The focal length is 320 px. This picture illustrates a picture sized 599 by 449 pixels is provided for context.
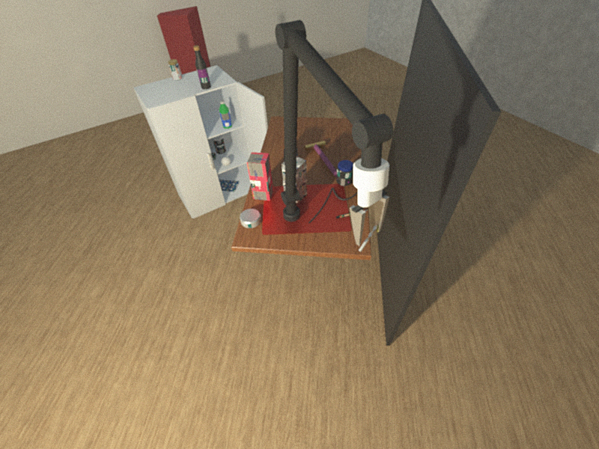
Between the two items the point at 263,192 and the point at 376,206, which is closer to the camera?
the point at 376,206

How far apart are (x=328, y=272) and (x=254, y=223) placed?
95.2cm

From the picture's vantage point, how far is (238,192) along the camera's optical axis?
2.639 metres

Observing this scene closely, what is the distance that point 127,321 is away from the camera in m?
1.913

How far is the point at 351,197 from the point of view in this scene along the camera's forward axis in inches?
55.12

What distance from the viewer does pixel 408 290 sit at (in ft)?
4.491

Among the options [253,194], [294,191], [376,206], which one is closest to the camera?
[376,206]

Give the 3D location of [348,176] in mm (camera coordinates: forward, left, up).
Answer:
(1411, -217, 214)

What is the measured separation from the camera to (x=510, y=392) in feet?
5.246

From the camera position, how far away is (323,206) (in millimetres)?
1368

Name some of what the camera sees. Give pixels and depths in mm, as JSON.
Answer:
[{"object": "jar", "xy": [344, 173], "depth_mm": 1398}, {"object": "box", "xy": [260, 176], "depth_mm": 1310}, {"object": "hammer", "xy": [322, 155], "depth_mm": 1584}, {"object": "can", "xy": [250, 218], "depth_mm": 1296}]

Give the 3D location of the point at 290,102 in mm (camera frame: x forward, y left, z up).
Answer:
(901, 26, 344)

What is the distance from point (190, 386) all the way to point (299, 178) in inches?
48.52

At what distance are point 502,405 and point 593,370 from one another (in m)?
0.557

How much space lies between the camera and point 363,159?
644mm

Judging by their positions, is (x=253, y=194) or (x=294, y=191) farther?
(x=253, y=194)

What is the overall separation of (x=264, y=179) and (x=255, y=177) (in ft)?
0.125

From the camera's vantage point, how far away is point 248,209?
133.0 cm
